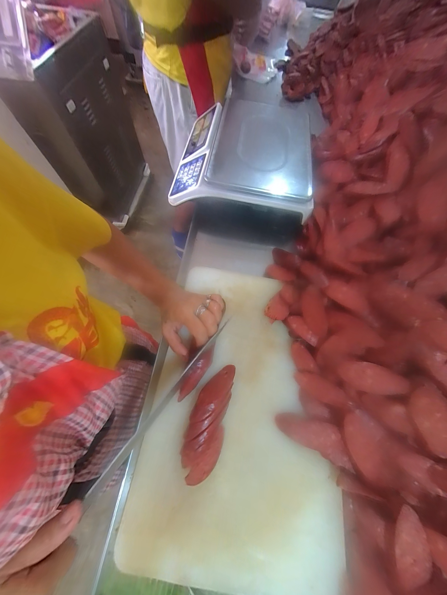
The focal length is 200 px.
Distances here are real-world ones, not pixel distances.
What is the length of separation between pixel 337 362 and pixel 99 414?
33.1cm

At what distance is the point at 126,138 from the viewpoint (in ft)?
4.746

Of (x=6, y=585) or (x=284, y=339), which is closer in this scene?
(x=6, y=585)

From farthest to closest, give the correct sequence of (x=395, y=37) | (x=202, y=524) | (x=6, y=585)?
(x=395, y=37) → (x=202, y=524) → (x=6, y=585)

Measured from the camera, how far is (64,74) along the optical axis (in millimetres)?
1154

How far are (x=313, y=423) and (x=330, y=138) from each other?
2.562 feet

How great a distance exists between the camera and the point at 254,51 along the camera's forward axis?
2.790ft

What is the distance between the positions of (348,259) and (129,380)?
17.72 inches

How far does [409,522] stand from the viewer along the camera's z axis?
0.247 metres

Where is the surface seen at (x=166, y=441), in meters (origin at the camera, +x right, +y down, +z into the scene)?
(-0.085, 0.215, 0.295)

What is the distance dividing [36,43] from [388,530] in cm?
179.7

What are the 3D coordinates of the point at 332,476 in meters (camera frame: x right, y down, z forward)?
(0.159, 0.262, 0.290)

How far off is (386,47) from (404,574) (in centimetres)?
127.5

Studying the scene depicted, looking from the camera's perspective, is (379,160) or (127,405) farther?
(379,160)

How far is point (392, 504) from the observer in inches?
10.58

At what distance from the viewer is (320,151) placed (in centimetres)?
48.2

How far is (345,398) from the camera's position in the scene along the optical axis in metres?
0.297

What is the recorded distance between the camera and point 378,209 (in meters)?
0.378

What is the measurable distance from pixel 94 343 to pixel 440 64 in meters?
0.906

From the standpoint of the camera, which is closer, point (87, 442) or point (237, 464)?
point (87, 442)

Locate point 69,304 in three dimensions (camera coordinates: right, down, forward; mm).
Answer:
(-141, 7, 181)

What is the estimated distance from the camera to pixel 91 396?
213mm

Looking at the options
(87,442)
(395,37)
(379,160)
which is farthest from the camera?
(395,37)
